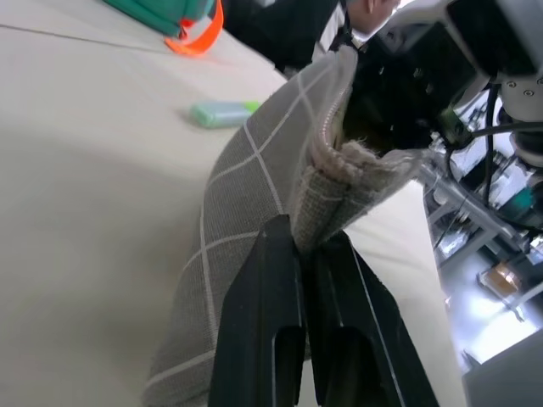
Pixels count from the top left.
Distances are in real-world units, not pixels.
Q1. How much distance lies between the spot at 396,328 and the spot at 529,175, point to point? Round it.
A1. Somewhere around 34 cm.

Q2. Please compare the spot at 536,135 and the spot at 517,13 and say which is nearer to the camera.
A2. Should be the spot at 517,13.

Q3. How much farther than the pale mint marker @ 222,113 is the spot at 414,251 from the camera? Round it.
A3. Depth difference is 5 cm.

